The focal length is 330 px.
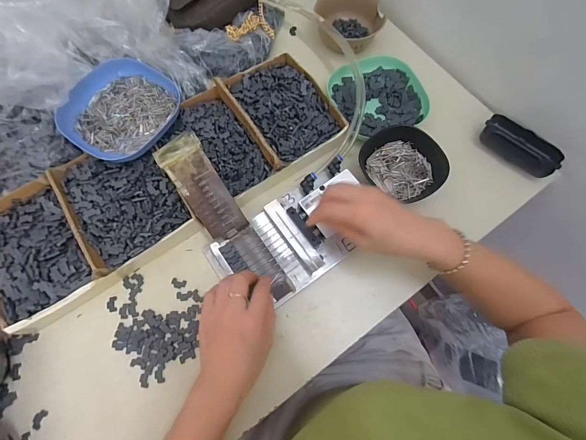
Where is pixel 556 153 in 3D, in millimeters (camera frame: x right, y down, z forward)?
(367, -93, 453)

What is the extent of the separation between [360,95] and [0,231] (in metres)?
0.504

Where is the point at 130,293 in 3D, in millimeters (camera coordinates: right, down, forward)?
(-207, 92, 427)

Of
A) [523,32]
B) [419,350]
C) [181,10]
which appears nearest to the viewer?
[523,32]

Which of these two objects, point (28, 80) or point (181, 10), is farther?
point (181, 10)

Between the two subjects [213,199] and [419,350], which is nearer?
[213,199]

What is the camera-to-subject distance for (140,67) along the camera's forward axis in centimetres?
45.4

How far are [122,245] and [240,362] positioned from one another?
0.664ft

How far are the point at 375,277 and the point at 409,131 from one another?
0.208m

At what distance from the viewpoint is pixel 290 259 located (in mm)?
428

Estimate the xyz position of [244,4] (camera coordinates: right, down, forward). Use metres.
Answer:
(-0.079, -0.346, 0.508)

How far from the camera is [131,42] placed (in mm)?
461

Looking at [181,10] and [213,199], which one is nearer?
[213,199]

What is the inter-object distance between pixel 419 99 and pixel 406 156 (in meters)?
0.105

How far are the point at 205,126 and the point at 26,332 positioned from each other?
1.089ft

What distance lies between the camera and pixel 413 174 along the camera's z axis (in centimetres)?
44.7

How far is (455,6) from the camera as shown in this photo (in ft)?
1.489

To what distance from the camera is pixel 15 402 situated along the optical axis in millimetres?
390

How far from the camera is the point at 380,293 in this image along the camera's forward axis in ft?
1.369

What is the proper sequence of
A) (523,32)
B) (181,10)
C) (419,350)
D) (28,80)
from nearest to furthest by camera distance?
(523,32) < (28,80) < (181,10) < (419,350)

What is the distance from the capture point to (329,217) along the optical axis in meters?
0.348

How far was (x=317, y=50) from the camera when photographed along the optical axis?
0.548m

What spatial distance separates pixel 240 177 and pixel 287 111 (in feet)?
0.392
